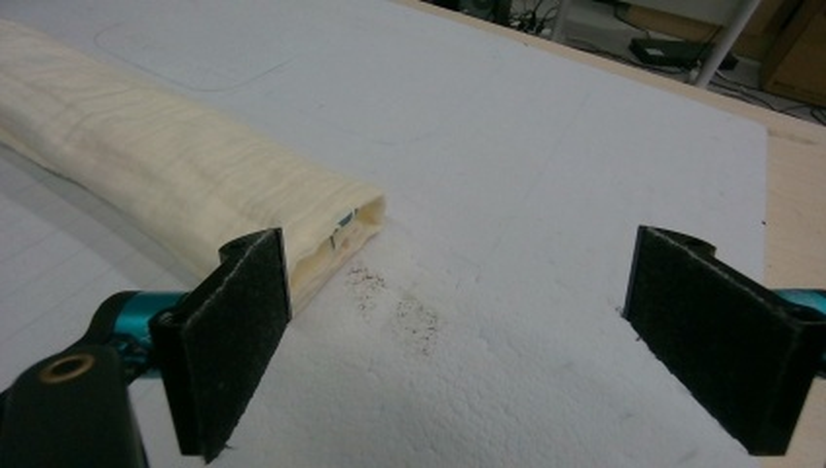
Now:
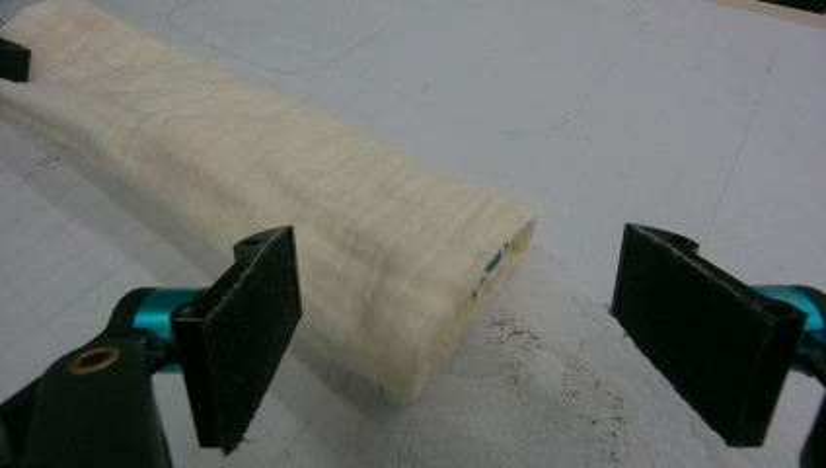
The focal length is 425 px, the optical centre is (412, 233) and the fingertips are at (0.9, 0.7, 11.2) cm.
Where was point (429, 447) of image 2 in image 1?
[294, 351]
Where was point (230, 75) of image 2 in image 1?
[156, 85]
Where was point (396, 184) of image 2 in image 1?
[285, 171]
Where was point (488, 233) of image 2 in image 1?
[344, 201]
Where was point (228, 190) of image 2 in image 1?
[155, 173]
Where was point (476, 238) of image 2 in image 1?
[336, 205]
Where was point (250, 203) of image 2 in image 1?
[172, 183]
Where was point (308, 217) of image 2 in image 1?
[218, 193]
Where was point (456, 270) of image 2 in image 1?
[319, 222]
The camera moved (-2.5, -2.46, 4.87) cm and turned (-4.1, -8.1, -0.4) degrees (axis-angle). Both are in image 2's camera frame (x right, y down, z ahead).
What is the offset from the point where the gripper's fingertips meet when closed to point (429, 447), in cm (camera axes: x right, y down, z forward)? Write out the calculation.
Same point in image 1: (294, 351)
Lens distortion: small
With the camera's turn undone = (294, 351) rotated by (4.1, 8.1, 0.4) degrees = (357, 315)
Parallax in y = 315 - 447 = -132 px
Pixels from centre = 315 - 233 = 82 px
Depth = (focal length · move down - pixels from centre · move ahead) / parallax = (425 · (-2.46) - 82 · 4.87) / (-132) = (-1045.5 - 399.34) / (-132) = -1444.84 / (-132) = 10.9 cm
Right of the camera = (x - centre x) · depth / focal length = (429 - 412) · 10.9 / 425 = 0.4 cm
Down from the camera = (y - centre y) · depth / focal length = (447 - 233) · 10.9 / 425 = 5.5 cm
From the fingertips = (right, down, depth) - fingertips = (0.4, 5.5, 10.9) - (0.9, 0.7, 11.2) = (-0.5, 4.8, -0.3) cm
Between the fingers? no
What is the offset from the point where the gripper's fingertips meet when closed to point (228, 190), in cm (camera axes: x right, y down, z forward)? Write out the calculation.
Same point in image 1: (155, 173)
Lens distortion: small
With the camera's turn undone = (155, 173) rotated by (4.1, 8.1, 0.4) degrees = (229, 145)
Parallax in y = 145 - 190 = -45 px
Pixels from centre = 145 - 233 = -88 px
Depth = (focal length · move down - pixels from centre · move ahead) / parallax = (425 · (-2.46) - (-88) · 4.87) / (-45) = (-1045.5 - (-428.56)) / (-45) = -616.94 / (-45) = 13.7 cm
Right of the camera = (x - centre x) · depth / focal length = (228 - 412) · 13.7 / 425 = -5.9 cm
Down from the camera = (y - centre y) · depth / focal length = (190 - 233) · 13.7 / 425 = -1.4 cm
From the fingertips = (right, down, depth) - fingertips = (-5.9, -1.4, 13.7) - (0.9, 0.7, 11.2) = (-6.8, -2.1, 2.5) cm
Between the fingers? no
